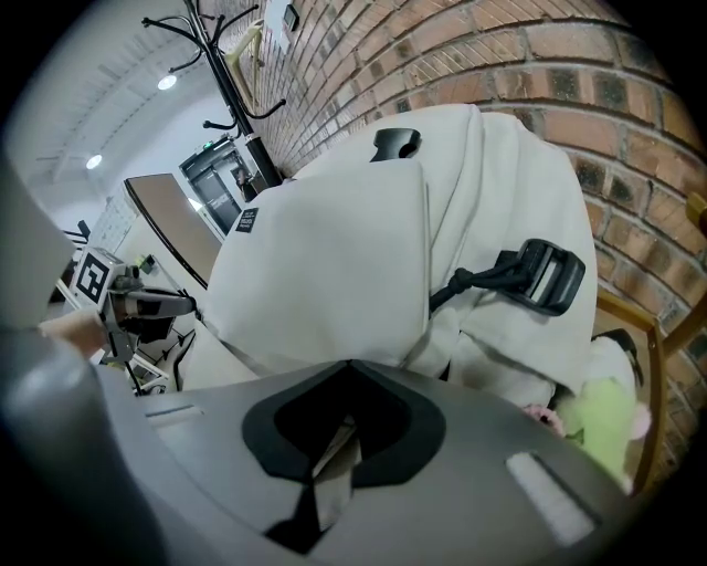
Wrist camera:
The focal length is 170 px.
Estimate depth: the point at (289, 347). About 12 cm.
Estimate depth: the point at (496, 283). About 7 cm.
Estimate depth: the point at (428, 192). About 9 cm.
